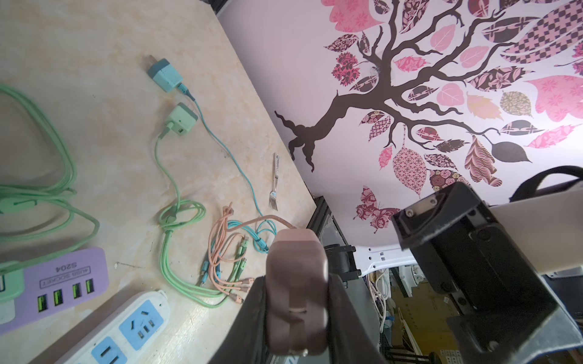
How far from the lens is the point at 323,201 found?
79.3cm

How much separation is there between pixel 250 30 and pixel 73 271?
2.378ft

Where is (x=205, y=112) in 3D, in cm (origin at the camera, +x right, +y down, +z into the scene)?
(-20.2, -12.8, 46.1)

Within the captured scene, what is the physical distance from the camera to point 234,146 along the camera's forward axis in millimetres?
501

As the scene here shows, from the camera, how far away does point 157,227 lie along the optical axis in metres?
0.307

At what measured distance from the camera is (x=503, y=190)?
0.581 meters

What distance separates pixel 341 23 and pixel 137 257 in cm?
69.1

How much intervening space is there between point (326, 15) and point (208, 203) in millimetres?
583

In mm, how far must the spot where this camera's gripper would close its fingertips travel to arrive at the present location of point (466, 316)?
162

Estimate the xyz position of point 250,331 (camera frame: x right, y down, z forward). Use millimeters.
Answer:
(-14, 46, 64)

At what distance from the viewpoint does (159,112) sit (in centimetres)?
37.1

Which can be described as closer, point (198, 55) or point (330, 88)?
point (198, 55)

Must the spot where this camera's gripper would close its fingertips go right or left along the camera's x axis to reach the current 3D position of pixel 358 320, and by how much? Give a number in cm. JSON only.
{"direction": "right", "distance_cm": 2.2}

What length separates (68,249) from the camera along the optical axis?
227 millimetres

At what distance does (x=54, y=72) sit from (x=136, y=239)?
0.233 metres

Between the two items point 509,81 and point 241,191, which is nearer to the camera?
point 241,191

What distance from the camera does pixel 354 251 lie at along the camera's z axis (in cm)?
46.0

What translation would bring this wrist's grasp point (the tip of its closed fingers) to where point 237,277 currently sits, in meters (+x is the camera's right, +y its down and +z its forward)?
(-0.106, 0.133, 0.288)

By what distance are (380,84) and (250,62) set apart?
1.454 feet

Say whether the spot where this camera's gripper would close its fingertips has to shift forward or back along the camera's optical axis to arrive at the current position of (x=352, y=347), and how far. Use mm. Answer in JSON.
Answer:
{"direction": "back", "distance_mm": 37}

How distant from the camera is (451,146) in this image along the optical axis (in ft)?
1.938

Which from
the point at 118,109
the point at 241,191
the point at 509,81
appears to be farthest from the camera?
the point at 509,81

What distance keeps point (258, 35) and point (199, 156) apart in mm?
489

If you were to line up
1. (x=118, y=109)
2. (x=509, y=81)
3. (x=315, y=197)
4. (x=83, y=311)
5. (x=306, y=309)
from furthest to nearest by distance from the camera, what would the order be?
1. (x=315, y=197)
2. (x=509, y=81)
3. (x=118, y=109)
4. (x=83, y=311)
5. (x=306, y=309)

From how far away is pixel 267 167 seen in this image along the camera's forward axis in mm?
578

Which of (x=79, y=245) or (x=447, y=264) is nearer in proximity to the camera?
(x=447, y=264)

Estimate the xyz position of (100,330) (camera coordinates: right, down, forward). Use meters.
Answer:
(-0.199, 0.151, 0.208)
